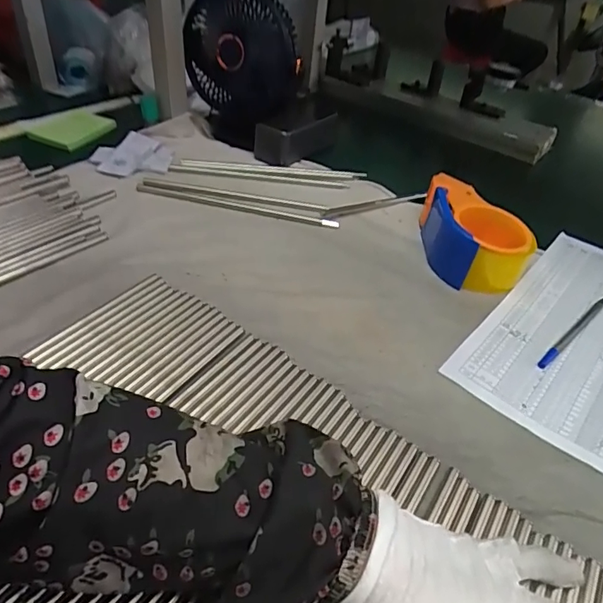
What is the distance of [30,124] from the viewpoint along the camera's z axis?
0.712 meters

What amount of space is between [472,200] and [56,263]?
1.392 feet

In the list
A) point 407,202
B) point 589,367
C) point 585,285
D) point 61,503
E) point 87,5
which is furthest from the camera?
point 87,5

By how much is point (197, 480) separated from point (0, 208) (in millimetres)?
442

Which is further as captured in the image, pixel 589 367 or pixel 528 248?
pixel 528 248

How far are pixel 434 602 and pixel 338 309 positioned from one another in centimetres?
26.8

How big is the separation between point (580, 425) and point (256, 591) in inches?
10.98

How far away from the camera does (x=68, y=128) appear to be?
707 mm

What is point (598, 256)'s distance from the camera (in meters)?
0.552

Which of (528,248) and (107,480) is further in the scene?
(528,248)

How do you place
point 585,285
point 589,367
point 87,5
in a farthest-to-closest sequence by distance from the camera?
point 87,5 → point 585,285 → point 589,367

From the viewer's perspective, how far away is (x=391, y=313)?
456 millimetres

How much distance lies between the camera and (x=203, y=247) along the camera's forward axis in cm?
50.6

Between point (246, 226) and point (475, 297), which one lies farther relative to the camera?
point (246, 226)

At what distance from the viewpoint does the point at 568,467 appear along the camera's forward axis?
0.340m

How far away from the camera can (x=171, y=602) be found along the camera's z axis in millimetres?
249

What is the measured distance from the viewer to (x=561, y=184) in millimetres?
787

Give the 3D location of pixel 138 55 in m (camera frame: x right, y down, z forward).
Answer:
(-0.269, -0.407, 0.812)

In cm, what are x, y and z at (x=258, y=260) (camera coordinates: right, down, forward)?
(-4.2, -4.0, 48.3)

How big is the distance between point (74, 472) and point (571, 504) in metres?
0.298

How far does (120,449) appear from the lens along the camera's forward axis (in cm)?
21.4

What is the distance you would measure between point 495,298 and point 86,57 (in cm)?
88.1

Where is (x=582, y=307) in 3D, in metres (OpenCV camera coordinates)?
(0.279, 0.006, 0.482)
